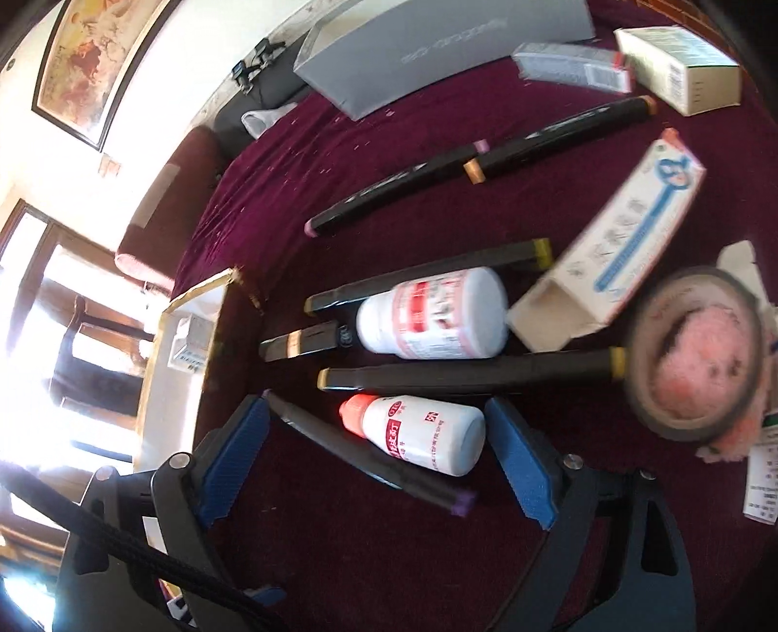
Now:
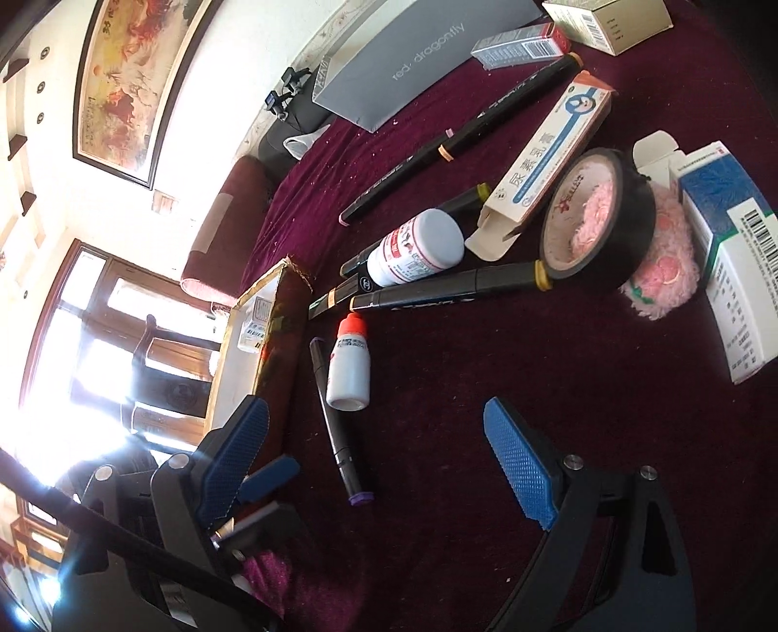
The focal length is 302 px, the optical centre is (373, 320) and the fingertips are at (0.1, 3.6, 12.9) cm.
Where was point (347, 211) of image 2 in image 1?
[318, 218]
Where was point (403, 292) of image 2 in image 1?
[415, 377]
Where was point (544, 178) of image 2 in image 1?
[636, 265]
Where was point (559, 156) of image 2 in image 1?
[656, 240]
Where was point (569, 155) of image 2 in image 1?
[666, 243]
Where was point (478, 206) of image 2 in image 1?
[530, 270]
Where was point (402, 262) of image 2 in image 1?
[425, 340]
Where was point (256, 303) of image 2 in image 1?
[193, 324]
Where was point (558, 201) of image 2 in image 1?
[656, 310]
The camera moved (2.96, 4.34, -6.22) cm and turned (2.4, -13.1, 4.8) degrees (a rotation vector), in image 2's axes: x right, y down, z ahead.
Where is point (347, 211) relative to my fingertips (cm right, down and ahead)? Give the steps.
Match in image 1: (318, 218)
Lens distortion: small
Without the rotation = (318, 218) rotated by (-2.4, 13.1, -4.8) degrees = (380, 236)
Disparity in x = 380 − 347 = 33 px
Pixels from centre = 380 − 373 = 7 px
Depth = (focal length × move right − pixels from centre × move ahead) ÷ disparity = (302 × 2.96 − 7 × (-6.22)) ÷ 33 = (893.92 − (-43.54)) ÷ 33 = 937.46 ÷ 33 = 28.4 cm
Right of the camera ≈ -2.6 cm
Down from the camera ≈ -10.9 cm
Offset = (right, down, depth) − fingertips = (-2.6, -10.9, 28.4) − (0.1, 3.6, 12.9) = (-2.7, -14.5, 15.5) cm
Between the fingers? no
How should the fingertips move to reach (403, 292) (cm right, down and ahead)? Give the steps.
Match in image 1: (415, 377)
Lens distortion: small
Without the rotation = (415, 377) rotated by (-2.4, 13.1, -4.8) degrees = (495, 387)
Disparity in y = 387 − 292 = 95 px
Pixels from centre = 387 − 320 = 67 px
Depth = (focal length × move down − pixels from centre × move ahead) ÷ disparity = (302 × 4.34 − 67 × (-6.22)) ÷ 95 = (1310.68 − (-416.74)) ÷ 95 = 1727.42 ÷ 95 = 18.2 cm
Right of the camera = (x − centre x) × depth ÷ focal length = (403 − 373) × 18.2 ÷ 302 = 1.8 cm
Down from the camera = (y − centre y) × depth ÷ focal length = (292 − 320) × 18.2 ÷ 302 = -1.7 cm
Offset = (right, down, depth) − fingertips = (1.8, -1.7, 18.2) − (0.1, 3.6, 12.9) = (1.7, -5.3, 5.3) cm
Between the fingers? no
